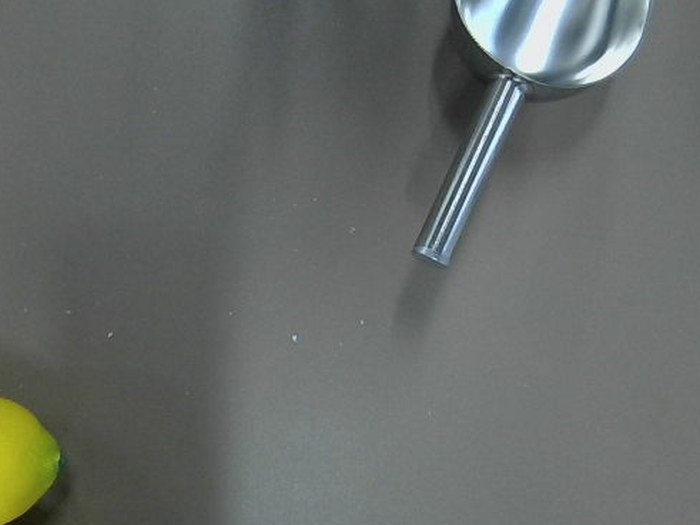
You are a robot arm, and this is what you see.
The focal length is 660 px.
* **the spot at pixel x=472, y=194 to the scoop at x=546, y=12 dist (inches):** 4
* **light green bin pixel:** No light green bin in view.
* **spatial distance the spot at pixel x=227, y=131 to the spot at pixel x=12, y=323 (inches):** 6
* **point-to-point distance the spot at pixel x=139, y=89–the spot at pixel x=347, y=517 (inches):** 10
